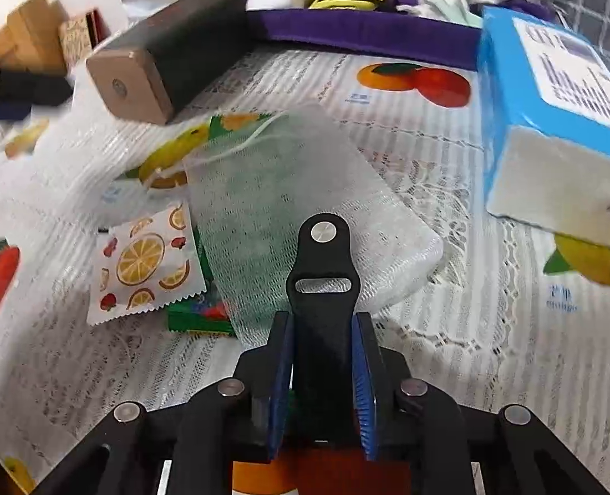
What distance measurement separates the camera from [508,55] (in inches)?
5.12

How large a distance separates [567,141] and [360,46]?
0.19m

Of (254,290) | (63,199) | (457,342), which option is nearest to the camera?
(457,342)

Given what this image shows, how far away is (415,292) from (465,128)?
0.12 meters

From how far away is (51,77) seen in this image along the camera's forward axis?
0.308 ft

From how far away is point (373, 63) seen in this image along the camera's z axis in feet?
0.77

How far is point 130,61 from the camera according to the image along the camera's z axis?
0.18 meters

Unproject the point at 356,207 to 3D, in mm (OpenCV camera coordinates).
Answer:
(24, -18, 156)

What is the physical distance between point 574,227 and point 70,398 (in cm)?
25.5

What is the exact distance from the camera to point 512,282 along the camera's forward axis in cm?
12.7

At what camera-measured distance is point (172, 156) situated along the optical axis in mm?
201

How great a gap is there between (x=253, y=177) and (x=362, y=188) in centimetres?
5.5

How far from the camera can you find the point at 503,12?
0.533 feet

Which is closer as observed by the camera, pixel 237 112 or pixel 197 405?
pixel 197 405

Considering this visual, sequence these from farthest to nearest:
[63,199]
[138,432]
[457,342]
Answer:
[63,199]
[457,342]
[138,432]

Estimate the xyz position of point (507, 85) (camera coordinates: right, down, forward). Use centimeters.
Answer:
(8.8, -7.0, 11.7)

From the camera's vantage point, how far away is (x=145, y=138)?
8.62 inches

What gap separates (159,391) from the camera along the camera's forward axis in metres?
0.12

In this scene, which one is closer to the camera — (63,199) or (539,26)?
(539,26)

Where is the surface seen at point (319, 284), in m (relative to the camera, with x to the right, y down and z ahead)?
(0.005, 0.014, 0.132)

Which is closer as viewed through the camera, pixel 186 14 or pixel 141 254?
pixel 141 254

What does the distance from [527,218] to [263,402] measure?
142 millimetres

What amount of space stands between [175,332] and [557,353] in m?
0.16
